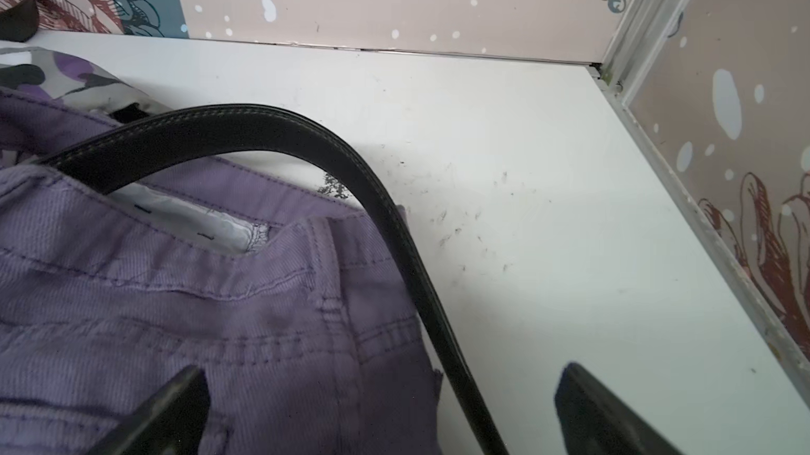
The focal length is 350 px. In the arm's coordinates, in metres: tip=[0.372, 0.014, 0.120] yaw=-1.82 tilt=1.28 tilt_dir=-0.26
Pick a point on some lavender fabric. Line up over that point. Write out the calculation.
Lavender fabric: at (50, 305)
Spot straight below the gripper: (378, 432)
Error right in the image ≈ -0.131 m
Error up in the image ≈ 0.035 m
Image right, in the arm's axes = (cos(yaw), sin(yaw)) = (cos(-1.82), sin(-1.82)) = (-0.247, -0.969)
Image up, in the arm's axes = (-sin(yaw), cos(yaw)) = (0.969, -0.247)
Move = error right × image right + error up × image up = -0.131 × (-0.247, -0.969) + 0.035 × (0.969, -0.247) = (0.066, 0.118) m
Target = tip + move = (0.372, 0.014) + (0.066, 0.118) = (0.438, 0.132) m
Distance to move = √(0.066² + 0.118²) = 0.135 m
Lined up before moving (within 0.02 m)? 0.135 ≥ 0.02, so no
